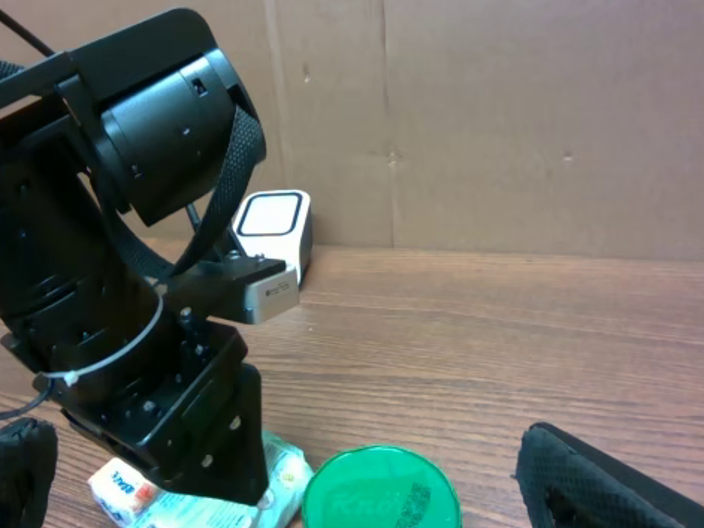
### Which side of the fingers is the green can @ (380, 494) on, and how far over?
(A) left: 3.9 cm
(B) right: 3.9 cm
(B)

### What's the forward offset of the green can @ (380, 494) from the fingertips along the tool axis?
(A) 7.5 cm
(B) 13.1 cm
(A)

